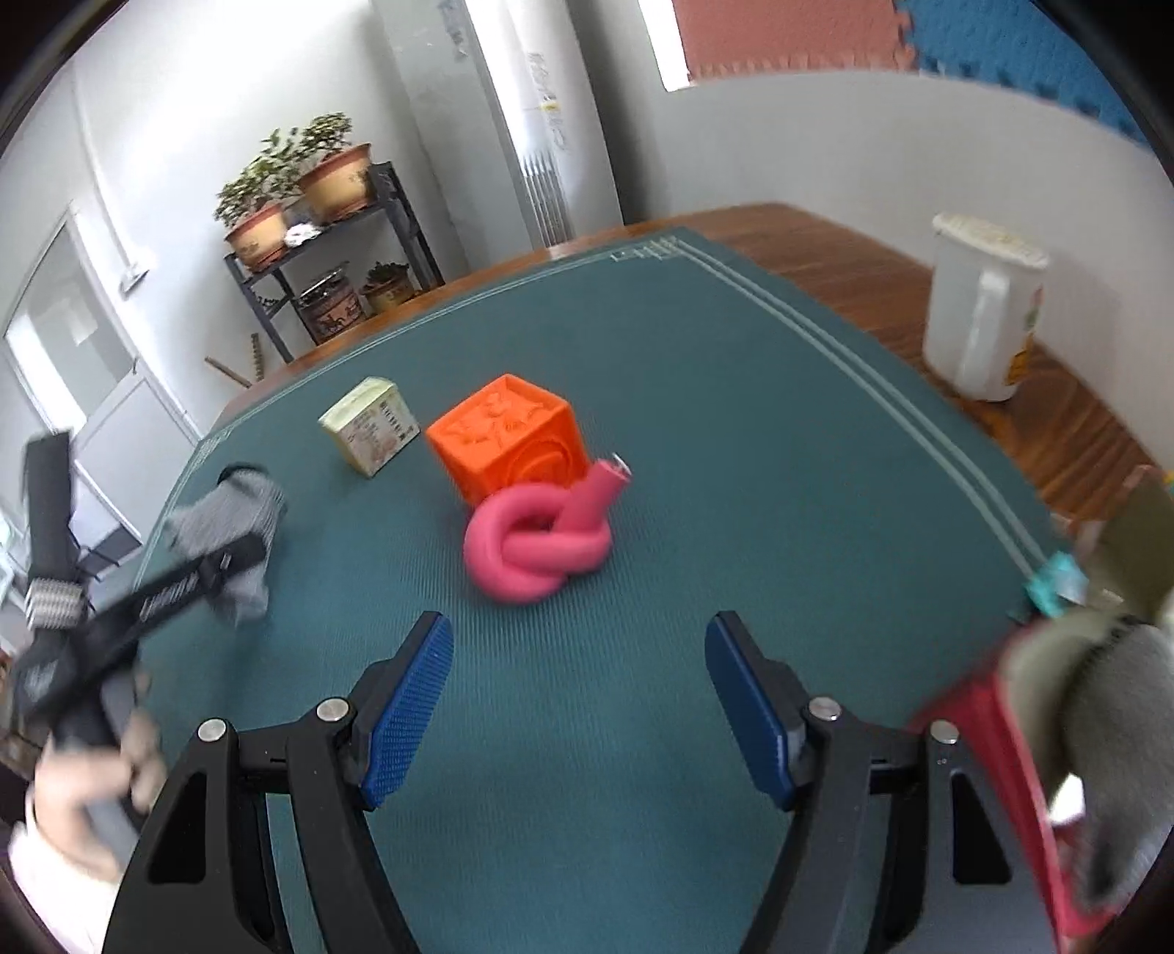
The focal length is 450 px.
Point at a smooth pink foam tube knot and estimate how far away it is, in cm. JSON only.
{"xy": [515, 561], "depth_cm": 17.6}
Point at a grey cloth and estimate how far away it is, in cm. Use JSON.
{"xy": [246, 501], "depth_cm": 22.1}
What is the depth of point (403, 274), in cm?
131.8
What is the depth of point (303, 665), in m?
0.199
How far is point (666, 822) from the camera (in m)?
0.120
